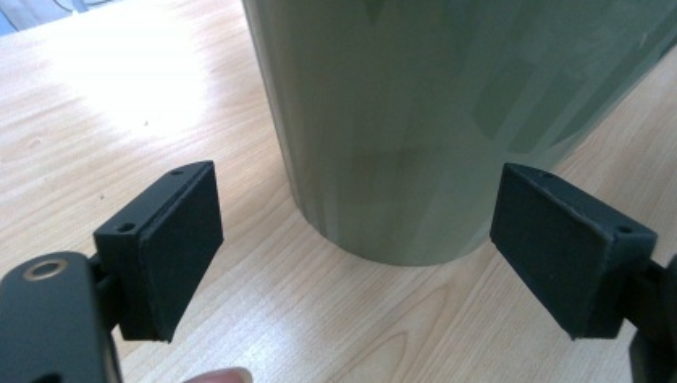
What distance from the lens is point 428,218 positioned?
0.168 meters

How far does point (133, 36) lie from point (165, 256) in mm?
408

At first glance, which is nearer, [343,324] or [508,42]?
[508,42]

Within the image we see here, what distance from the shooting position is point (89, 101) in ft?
1.017

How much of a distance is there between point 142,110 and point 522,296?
0.324m

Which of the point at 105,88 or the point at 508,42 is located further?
the point at 105,88

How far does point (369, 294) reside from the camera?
20.6 cm

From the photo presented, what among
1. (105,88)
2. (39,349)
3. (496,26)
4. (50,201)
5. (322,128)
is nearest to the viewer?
(39,349)

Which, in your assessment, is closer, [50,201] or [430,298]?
[430,298]

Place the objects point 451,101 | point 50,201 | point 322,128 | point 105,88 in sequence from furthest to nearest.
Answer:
point 105,88 > point 50,201 > point 322,128 > point 451,101

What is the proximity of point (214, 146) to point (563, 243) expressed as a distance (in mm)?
256

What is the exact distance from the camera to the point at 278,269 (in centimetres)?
21.5

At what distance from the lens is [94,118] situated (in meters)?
0.296

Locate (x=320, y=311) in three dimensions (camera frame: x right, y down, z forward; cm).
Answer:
(-1.0, 6.8, 19.9)

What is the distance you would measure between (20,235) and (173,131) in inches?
4.82

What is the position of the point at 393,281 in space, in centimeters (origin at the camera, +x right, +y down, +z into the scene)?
(3.3, 5.5, 21.1)

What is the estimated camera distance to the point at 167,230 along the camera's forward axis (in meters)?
0.075

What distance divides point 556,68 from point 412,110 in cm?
4.2

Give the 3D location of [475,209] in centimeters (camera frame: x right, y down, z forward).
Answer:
(6.4, 0.8, 16.3)

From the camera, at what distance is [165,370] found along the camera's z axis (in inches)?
7.00

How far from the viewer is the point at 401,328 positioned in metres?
0.194

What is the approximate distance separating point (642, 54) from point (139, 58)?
0.398 meters

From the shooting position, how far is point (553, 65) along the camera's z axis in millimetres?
97
